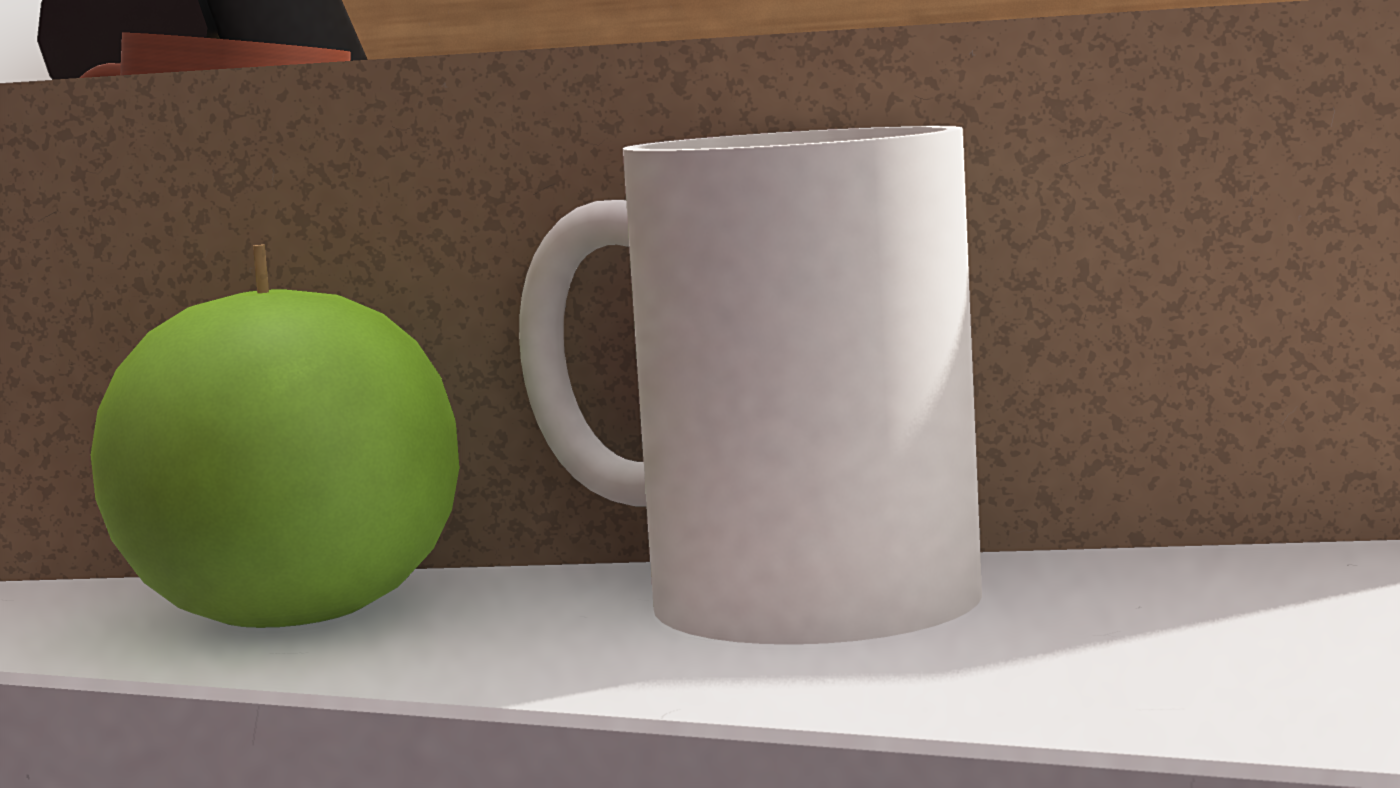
pixel <120, 479> range from camera (cm)	44
pixel <286, 469> range from camera (cm)	43
the mug at pixel <785, 379> observed depth (cm)	42
depth to pixel <21, 111> (cm)	50
pixel <1174, 1> vs pixel <330, 535> depth delta (cm)	63
nearer item, pixel <981, 407> vs pixel <907, 300>	pixel <907, 300>
